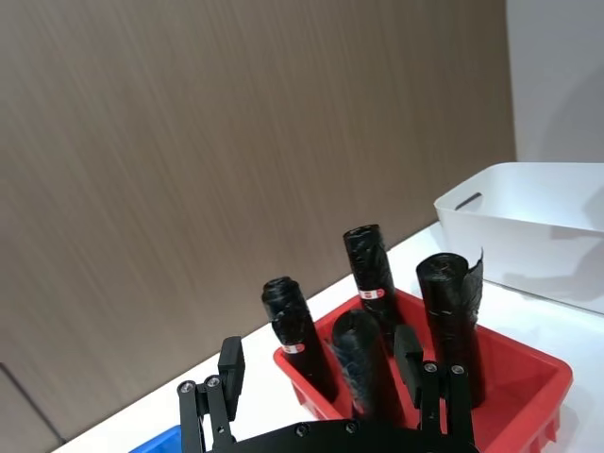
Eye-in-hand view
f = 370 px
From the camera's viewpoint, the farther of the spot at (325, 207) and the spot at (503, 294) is the spot at (325, 207).
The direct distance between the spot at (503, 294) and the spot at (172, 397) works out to 19.1 inches.
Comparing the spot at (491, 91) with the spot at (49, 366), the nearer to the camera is the spot at (49, 366).
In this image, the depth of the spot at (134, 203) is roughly 19.3 inches.
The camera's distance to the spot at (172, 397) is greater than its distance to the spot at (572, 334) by 4.1 inches.
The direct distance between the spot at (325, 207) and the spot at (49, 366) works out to 17.7 inches.
